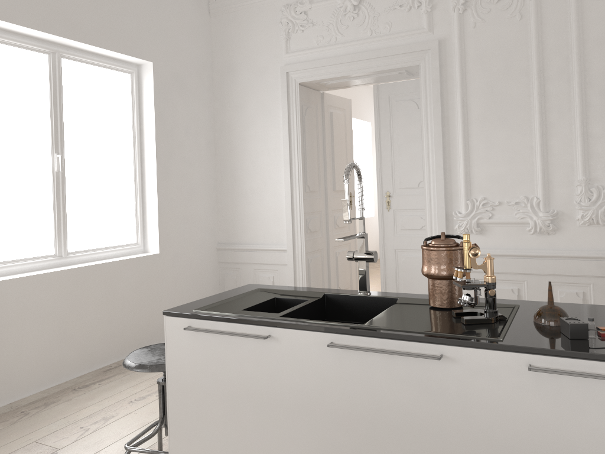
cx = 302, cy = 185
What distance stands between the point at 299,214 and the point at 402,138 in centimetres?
127

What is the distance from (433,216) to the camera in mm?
4505

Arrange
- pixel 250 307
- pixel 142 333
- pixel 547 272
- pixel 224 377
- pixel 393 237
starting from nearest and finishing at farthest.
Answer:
pixel 224 377 < pixel 250 307 < pixel 547 272 < pixel 142 333 < pixel 393 237

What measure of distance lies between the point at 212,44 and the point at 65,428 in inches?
155

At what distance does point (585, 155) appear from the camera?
396cm

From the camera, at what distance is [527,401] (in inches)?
57.9

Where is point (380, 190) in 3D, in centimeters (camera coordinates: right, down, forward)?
(80, 6, 533)

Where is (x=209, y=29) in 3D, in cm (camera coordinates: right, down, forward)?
(-100, -167, 562)

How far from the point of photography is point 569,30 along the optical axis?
4.02 meters

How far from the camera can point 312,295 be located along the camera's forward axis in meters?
2.33

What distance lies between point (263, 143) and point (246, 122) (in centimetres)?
31

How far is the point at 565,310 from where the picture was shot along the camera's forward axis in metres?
1.87

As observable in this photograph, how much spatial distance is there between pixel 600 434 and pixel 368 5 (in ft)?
13.5

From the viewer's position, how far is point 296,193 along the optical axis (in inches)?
203

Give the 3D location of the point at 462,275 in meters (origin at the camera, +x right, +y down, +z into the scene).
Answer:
(0.54, 0.31, 1.77)

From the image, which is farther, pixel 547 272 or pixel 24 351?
pixel 547 272

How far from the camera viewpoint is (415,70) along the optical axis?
4.80 meters

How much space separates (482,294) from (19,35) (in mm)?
4150

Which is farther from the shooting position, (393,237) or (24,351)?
(393,237)

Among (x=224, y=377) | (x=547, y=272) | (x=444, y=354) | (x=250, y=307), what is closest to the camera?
(x=444, y=354)

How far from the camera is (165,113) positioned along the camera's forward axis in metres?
4.97

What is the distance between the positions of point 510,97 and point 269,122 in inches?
90.0

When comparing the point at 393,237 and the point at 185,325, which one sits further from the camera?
the point at 393,237
